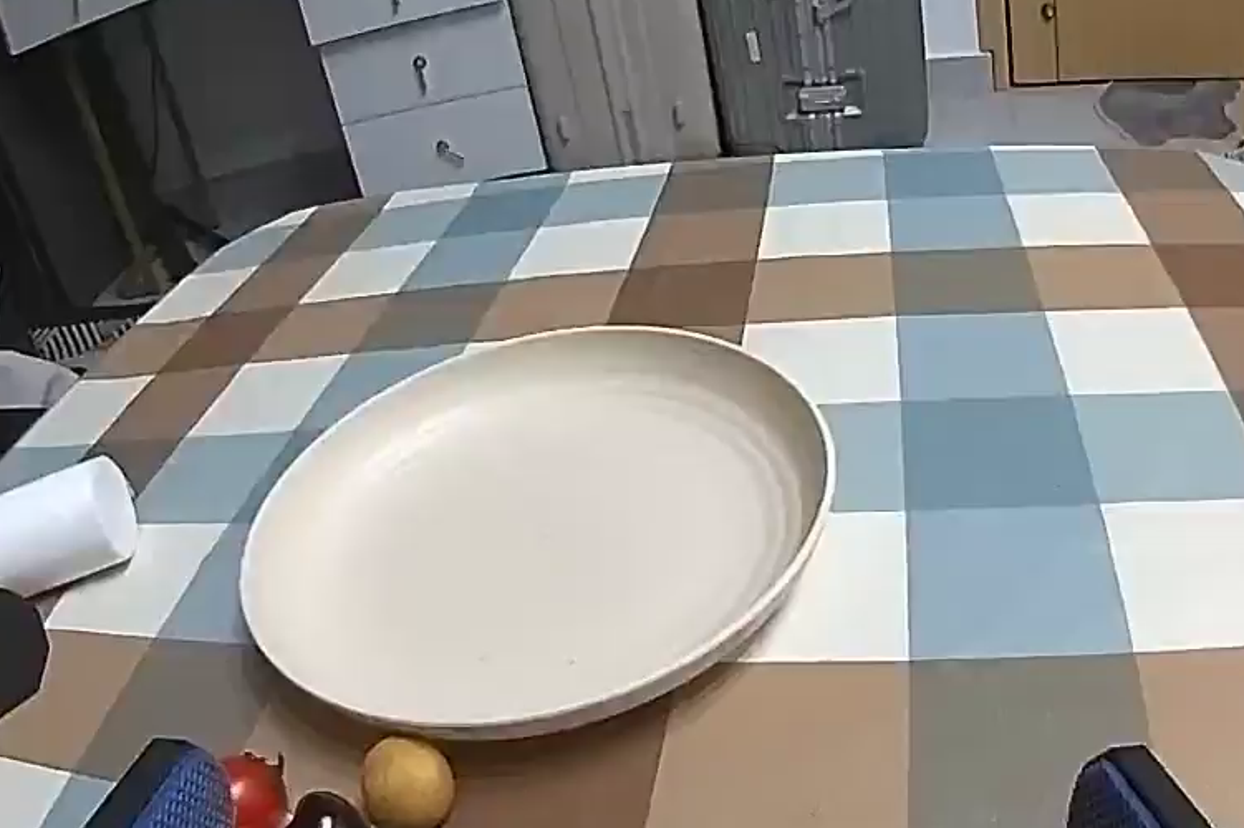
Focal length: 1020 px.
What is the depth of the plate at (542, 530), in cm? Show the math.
True size ≈ 19.6 cm
Edge pixels: (260, 647), (821, 417)
Size in the image = √((821 - 260)² + (647 - 417)²) = 606 px
Depth = focal length × true size / size in the image = 1020 × 19.6 / 606 = 33.0 cm
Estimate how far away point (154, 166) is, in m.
2.024
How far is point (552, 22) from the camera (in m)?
1.525
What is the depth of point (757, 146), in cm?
162.7
